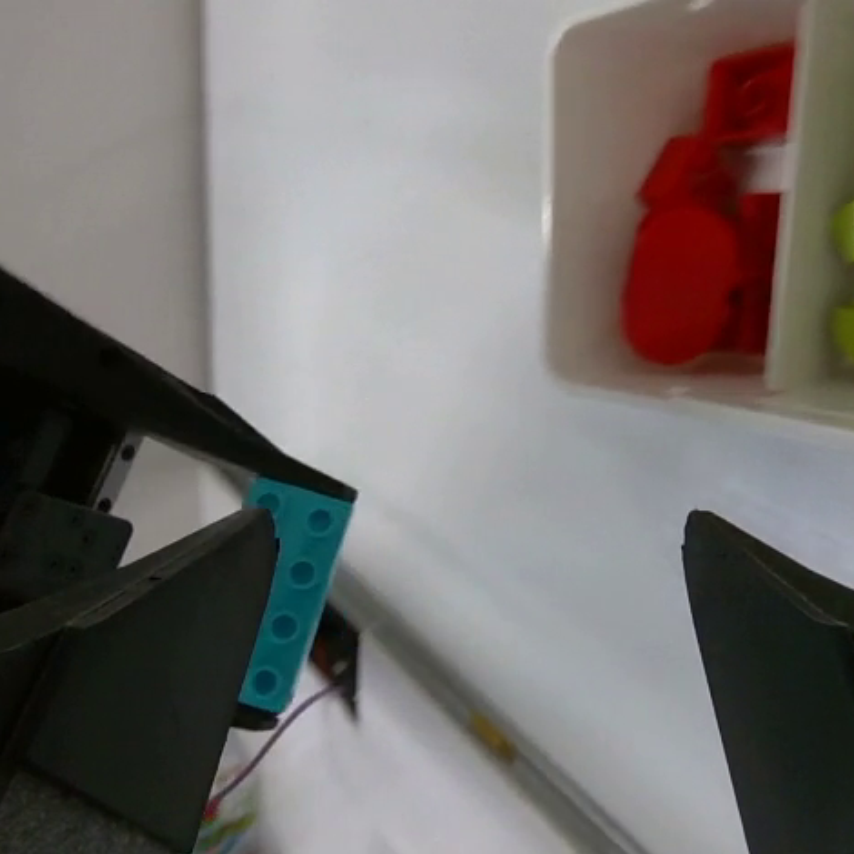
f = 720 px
Question: If one sentence says the held brick @ column 291, row 591 is not left of centre and another says the held brick @ column 291, row 591 is not right of centre, which sentence is correct, the first or the second?
Answer: The second

Question: Splitting the photo into two halves along a vertical line through the gripper, is the held brick @ column 291, row 591 missing from the left or right part?
Answer: Right

